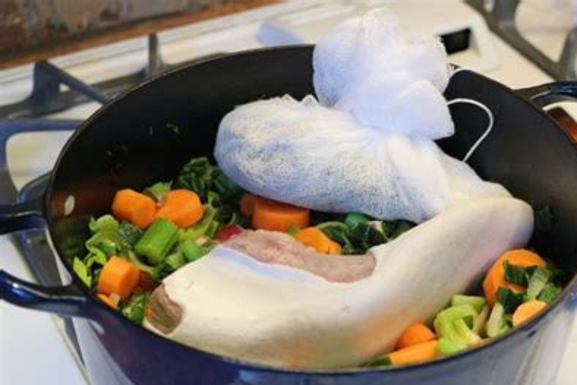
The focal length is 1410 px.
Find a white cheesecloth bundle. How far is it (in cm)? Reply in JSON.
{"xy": [356, 129], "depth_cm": 76.1}
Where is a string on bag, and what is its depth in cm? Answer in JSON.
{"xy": [479, 106], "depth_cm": 79.4}
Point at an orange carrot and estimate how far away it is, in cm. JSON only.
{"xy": [498, 271], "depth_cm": 73.5}
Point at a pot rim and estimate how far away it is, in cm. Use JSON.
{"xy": [346, 371], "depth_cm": 59.9}
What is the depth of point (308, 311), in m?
0.662
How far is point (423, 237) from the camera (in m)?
0.697
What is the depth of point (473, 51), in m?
1.027
